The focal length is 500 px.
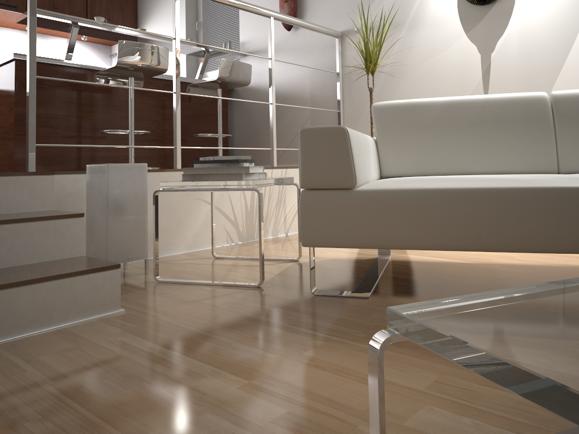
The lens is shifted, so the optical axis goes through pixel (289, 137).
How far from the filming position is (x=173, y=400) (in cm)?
96

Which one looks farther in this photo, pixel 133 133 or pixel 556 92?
pixel 133 133

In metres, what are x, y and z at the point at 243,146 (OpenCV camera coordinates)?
(-0.43, 0.08, 4.59)

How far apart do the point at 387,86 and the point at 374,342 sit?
3.04 m

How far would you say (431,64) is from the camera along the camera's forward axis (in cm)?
336

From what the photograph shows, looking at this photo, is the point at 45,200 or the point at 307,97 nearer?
the point at 45,200

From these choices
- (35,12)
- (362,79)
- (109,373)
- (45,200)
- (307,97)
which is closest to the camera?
(109,373)

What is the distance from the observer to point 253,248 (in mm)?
2757

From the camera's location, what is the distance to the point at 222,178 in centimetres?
199

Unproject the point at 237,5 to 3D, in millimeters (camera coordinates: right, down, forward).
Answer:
(-321, -818, 3070)

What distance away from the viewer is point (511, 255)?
7.82ft

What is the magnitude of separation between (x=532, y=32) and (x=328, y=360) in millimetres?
2515

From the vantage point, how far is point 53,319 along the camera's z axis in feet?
4.67

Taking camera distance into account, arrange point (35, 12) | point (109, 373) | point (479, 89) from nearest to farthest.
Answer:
point (109, 373), point (35, 12), point (479, 89)

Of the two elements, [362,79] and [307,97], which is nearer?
[362,79]

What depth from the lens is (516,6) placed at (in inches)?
118

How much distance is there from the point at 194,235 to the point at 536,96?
182 cm

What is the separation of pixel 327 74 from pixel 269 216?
1.36 meters

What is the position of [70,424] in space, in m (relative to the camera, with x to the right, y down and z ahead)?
(-0.39, 0.51, 0.88)

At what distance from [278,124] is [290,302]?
2748 mm

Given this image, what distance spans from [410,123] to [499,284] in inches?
28.5

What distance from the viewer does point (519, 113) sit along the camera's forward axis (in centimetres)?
202

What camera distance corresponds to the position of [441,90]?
3.30 metres
